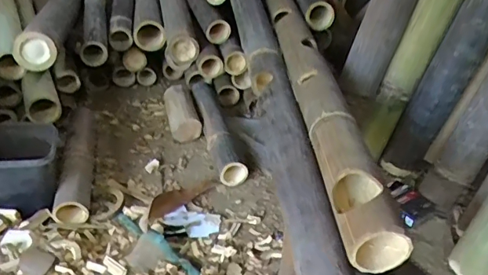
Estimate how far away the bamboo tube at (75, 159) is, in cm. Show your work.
Endpoints: (81, 107), (69, 224)
True size ≈ 21.5 cm
Apparent size = √((81 - 69)² + (224 - 107)²) = 118 px
Focal length ≈ 480 px
Depth = focal length × true size / apparent size = 480 × 21.5 / 118 = 87.5 cm
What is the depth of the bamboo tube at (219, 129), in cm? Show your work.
Endpoints: (193, 83), (238, 185)
True size ≈ 22.8 cm
Apparent size = √((238 - 193)² + (185 - 83)²) = 111 px
Depth = focal length × true size / apparent size = 480 × 22.8 / 111 = 98.6 cm
